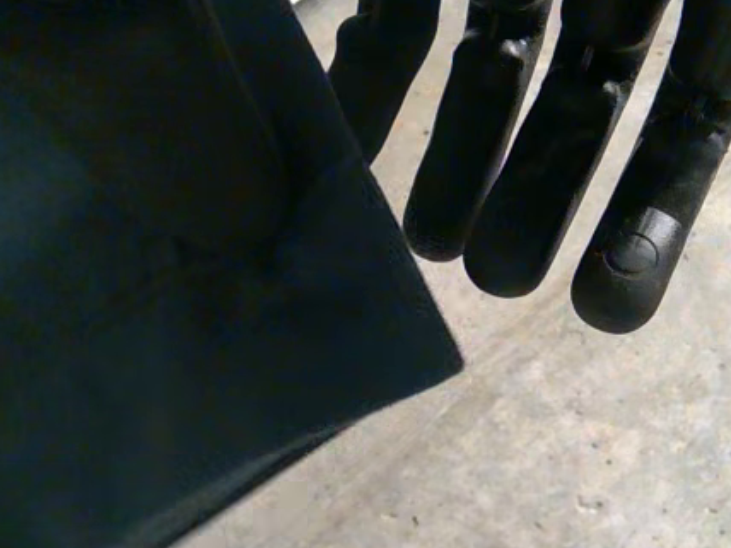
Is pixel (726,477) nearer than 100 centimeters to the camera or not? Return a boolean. True
